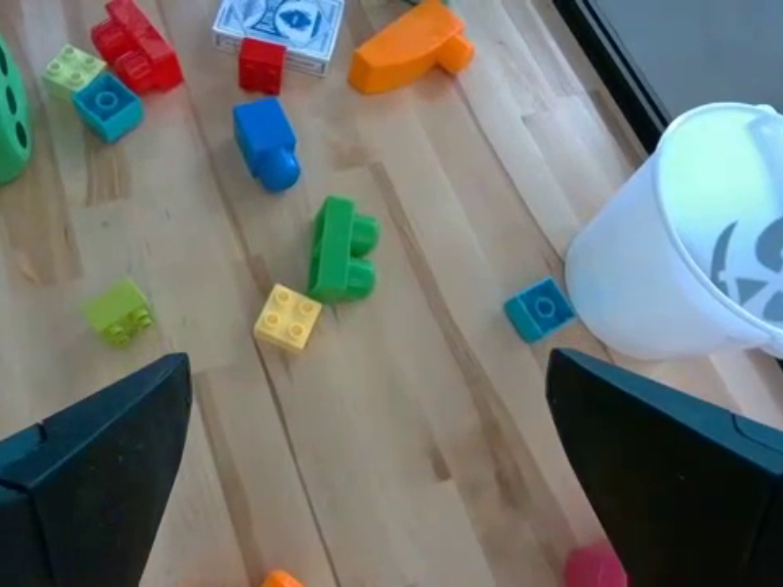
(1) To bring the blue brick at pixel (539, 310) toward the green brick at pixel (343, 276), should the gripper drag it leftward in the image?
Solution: yes
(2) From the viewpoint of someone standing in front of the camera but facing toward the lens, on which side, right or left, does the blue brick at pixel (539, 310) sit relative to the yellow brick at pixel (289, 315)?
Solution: left
